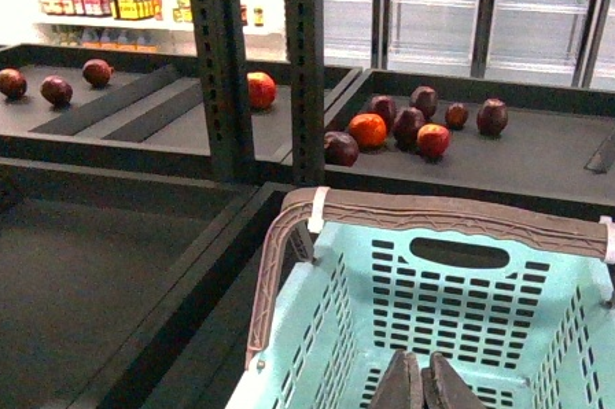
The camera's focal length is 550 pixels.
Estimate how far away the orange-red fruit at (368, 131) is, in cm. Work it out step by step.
Real span ≈ 8.5 cm
Opposite edges: (358, 115), (379, 146)
Span in pixels = √((379 − 358)² + (146 − 115)²) = 37 px
Distance from the camera = focal length × real span / span in pixels = 550 × 8.5 / 37 = 126.4 cm
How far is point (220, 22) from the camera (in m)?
0.82
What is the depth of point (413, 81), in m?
1.58
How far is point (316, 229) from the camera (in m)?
0.39
